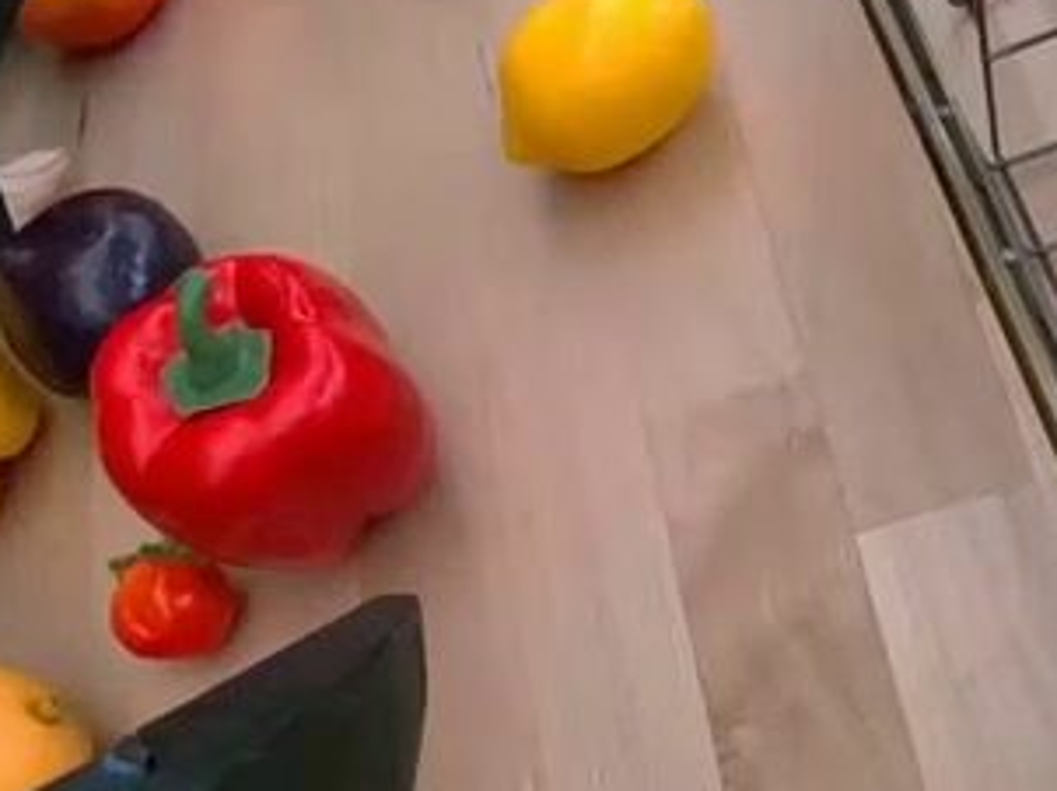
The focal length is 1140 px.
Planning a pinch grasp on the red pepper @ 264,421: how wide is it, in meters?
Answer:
I'd estimate 0.075 m.
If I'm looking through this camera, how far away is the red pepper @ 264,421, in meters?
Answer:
Looks like 0.273 m.
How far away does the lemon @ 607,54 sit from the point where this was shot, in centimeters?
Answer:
Depth: 31.4 cm.
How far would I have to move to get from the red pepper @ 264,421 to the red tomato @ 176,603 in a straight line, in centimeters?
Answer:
About 7.9 cm apart.
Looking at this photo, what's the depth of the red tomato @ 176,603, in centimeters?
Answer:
It's 32.0 cm away.
